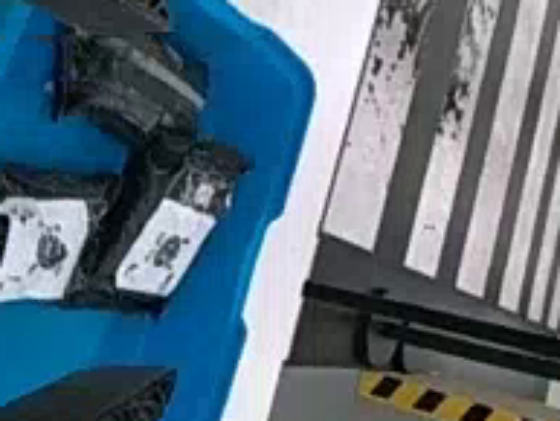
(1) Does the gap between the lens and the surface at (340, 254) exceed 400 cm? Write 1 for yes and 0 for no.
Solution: 0
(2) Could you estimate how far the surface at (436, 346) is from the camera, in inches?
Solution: Close to 95.5 in.
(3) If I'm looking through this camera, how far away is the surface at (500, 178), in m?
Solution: Depth: 3.637 m.
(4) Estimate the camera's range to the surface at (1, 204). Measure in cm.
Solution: 34.7 cm.
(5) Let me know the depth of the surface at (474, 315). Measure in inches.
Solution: It's roughly 142.5 in from the lens.
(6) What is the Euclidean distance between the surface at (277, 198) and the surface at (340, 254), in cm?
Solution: Approximately 177.4 cm.
